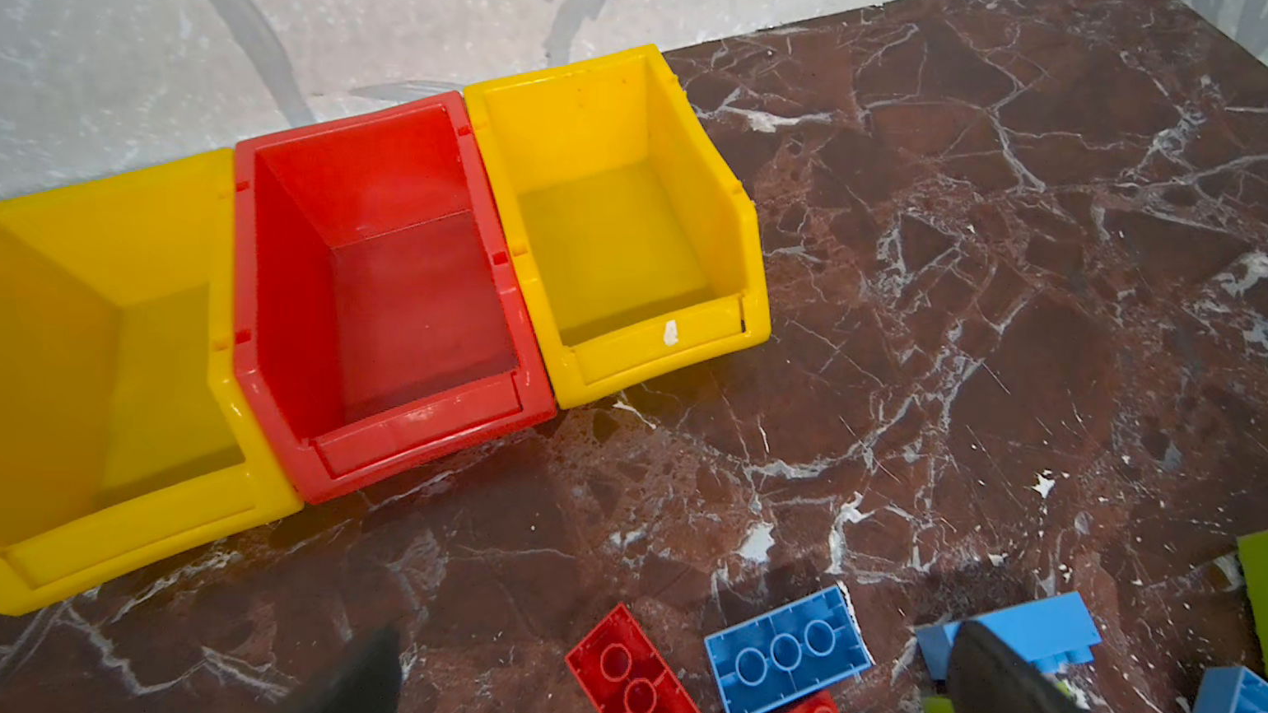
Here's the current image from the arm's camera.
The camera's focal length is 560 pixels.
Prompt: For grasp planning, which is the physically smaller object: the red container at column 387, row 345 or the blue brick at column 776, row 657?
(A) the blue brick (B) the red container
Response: (A) the blue brick

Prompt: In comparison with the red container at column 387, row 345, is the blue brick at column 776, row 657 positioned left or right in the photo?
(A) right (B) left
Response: (A) right

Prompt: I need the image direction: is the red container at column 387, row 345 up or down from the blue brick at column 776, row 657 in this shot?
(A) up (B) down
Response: (A) up

